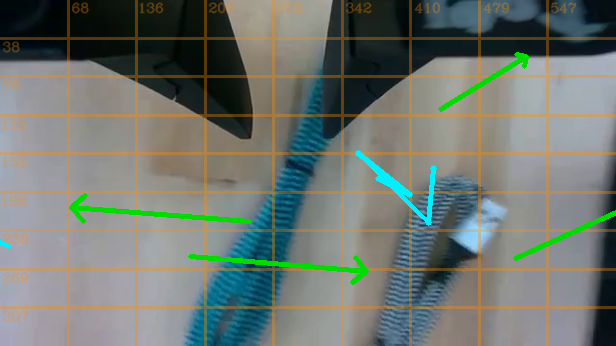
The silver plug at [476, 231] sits 13 cm from the camera.
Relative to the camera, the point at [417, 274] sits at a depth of 13 cm.
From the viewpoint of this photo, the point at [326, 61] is 9 cm away.
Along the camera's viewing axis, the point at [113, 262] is 12 cm out.
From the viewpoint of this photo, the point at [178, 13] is 6 cm away.
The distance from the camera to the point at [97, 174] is 11 cm.
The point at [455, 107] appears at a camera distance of 14 cm.
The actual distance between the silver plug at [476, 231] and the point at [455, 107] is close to 6 cm.
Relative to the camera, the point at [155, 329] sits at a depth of 12 cm.
